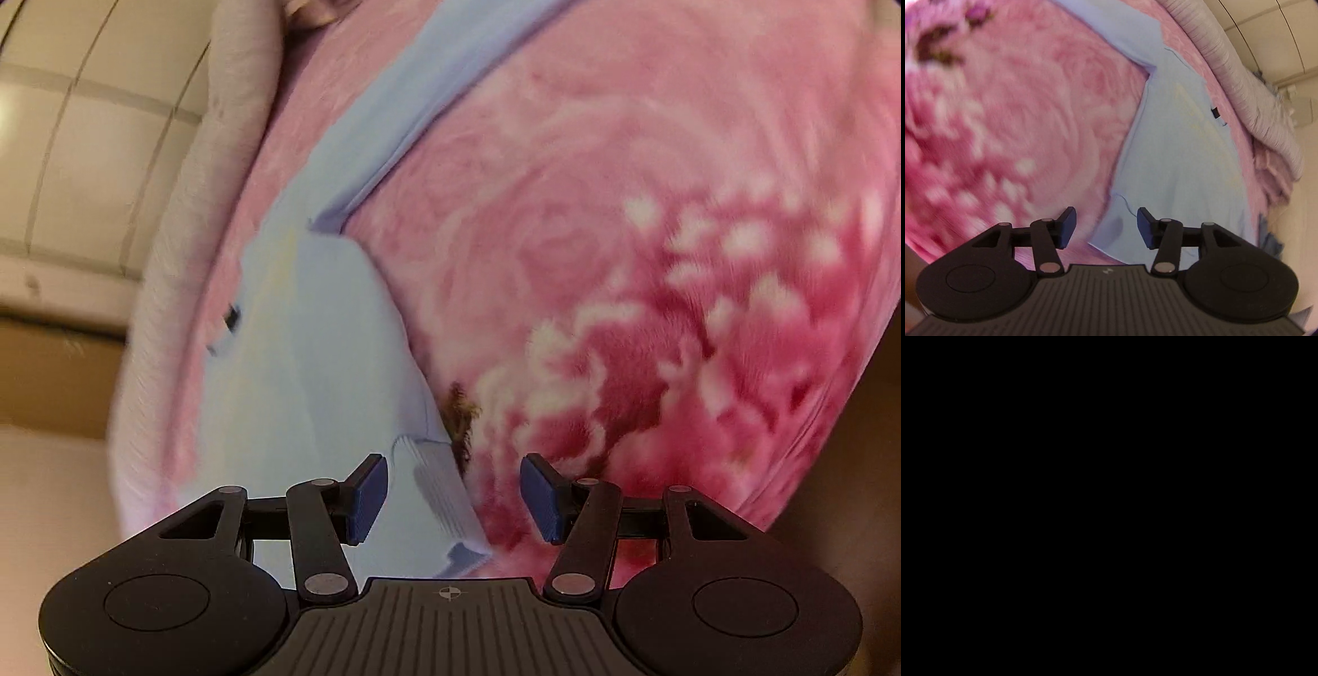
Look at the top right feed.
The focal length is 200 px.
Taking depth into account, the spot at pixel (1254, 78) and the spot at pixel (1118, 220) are 133.7 cm apart.
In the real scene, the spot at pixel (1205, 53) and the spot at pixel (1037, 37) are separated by 64.2 cm, point to point.
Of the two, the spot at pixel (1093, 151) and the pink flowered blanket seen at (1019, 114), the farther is the spot at pixel (1093, 151).
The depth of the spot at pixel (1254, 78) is 93.4 cm.
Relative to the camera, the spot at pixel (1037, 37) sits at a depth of 17.6 cm.
